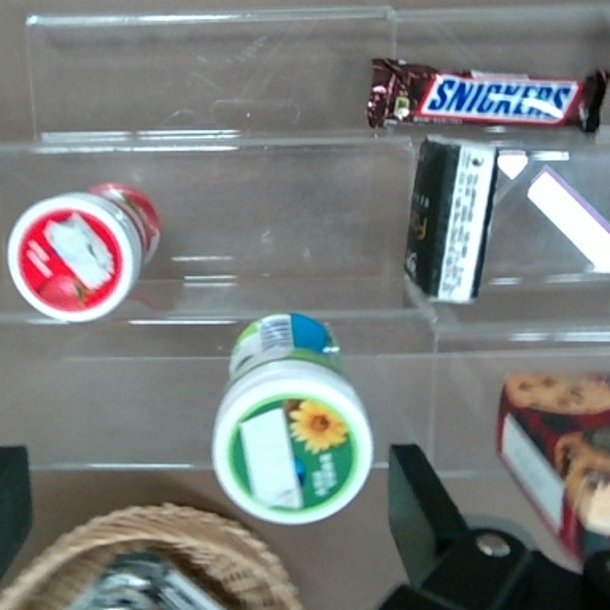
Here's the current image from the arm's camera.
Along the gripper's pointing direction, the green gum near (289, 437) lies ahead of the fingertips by 5 centimeters.
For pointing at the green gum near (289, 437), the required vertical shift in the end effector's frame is down.
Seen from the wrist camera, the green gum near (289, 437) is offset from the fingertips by 2 centimeters to the right.
